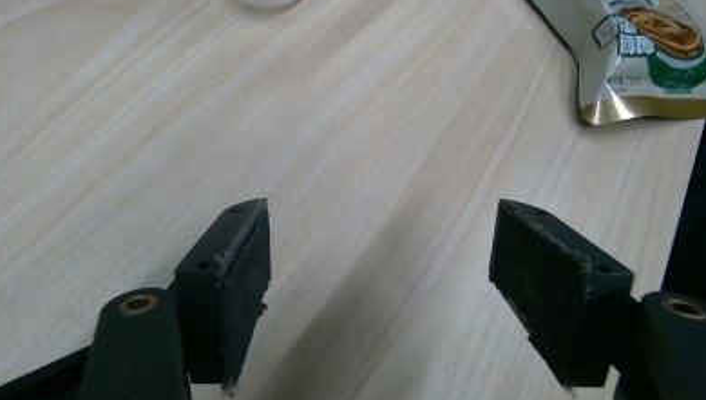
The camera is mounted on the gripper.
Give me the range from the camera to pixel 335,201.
14 cm

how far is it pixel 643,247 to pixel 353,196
12 cm

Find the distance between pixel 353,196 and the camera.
15 cm

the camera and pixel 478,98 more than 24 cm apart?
no

